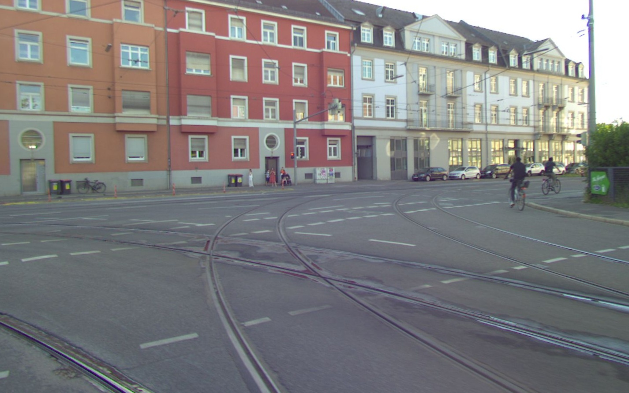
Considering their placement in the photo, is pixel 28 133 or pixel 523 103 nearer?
pixel 28 133

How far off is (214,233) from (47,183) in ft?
85.9

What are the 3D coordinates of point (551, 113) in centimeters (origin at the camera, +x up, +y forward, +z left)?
(1143, 6101, -3332)

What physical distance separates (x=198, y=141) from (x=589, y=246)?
32.4 metres

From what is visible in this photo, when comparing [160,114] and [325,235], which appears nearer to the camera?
[325,235]

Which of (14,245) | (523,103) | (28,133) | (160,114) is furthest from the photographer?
(523,103)

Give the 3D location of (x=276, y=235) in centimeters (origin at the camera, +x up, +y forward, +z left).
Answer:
(-80, 934, 80)

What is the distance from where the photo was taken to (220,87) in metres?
36.4

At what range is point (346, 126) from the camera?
42.4 metres

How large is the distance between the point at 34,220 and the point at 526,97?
2340 inches

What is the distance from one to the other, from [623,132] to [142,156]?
99.9 ft

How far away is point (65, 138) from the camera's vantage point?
30.9m

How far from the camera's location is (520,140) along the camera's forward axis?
57.7 meters

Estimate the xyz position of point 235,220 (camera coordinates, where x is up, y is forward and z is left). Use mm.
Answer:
(-641, 12294, 2179)

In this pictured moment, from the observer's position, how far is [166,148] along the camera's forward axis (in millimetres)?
34466

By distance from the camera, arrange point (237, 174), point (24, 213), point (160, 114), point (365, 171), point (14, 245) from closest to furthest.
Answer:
point (14, 245) → point (24, 213) → point (160, 114) → point (237, 174) → point (365, 171)

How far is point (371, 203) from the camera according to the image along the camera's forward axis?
15.9 m

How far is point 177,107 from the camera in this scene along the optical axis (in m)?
34.7

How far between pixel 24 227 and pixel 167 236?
5399mm

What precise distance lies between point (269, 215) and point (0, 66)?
26.5 metres

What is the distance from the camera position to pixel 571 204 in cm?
1359

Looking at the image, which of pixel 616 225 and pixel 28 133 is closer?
pixel 616 225

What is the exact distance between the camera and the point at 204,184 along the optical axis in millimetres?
36105
